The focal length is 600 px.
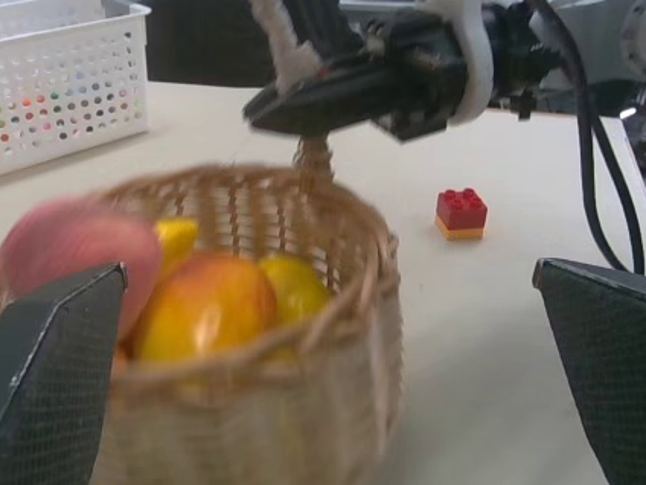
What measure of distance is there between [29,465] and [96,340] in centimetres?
2.6

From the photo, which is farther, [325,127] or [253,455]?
[325,127]

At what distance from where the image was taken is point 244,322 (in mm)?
260

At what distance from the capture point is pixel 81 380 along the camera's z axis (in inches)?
3.04

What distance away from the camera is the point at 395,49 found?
0.930ft

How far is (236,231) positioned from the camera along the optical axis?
352 millimetres

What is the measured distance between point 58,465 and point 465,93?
264 mm

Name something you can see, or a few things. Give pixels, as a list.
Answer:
- person (207, 9)

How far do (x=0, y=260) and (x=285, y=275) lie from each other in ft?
0.426

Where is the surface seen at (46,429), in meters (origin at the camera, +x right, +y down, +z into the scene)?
(-0.031, 0.021, 0.065)

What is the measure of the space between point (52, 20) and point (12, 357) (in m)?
0.768

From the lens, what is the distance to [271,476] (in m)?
0.214

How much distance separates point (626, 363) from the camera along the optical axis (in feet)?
0.270

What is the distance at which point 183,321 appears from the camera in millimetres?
249

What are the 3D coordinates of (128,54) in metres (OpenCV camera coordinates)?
(-0.210, -0.204, 0.629)

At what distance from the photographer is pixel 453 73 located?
284 mm

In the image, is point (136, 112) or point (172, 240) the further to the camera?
point (136, 112)
